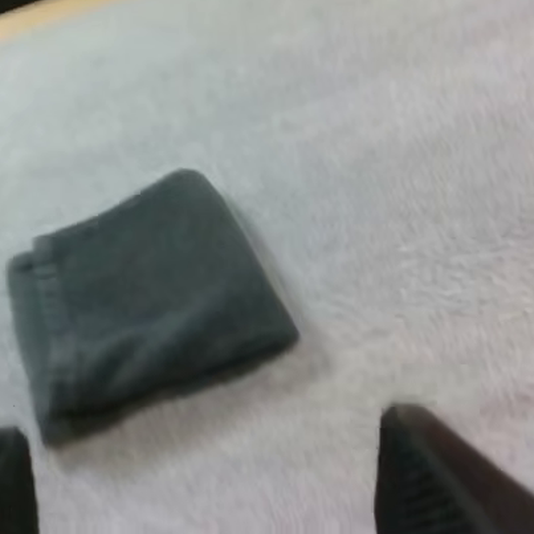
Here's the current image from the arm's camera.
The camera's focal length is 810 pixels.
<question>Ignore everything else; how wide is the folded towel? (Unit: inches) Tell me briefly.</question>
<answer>5.6 inches wide.</answer>
